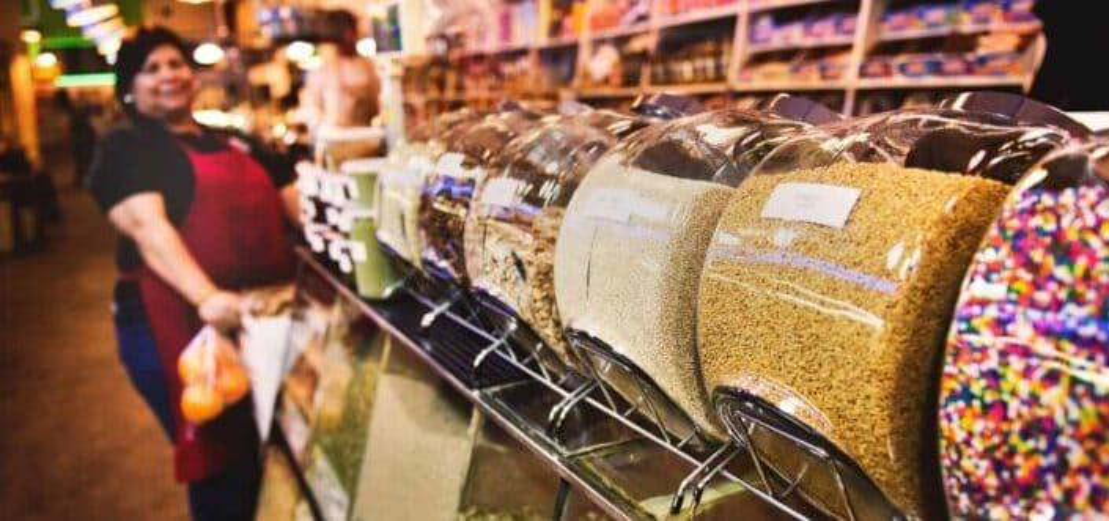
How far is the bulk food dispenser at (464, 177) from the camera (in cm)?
116.0
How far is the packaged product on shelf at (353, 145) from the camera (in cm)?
189.3
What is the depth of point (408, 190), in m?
1.35
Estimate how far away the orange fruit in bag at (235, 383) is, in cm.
287.7
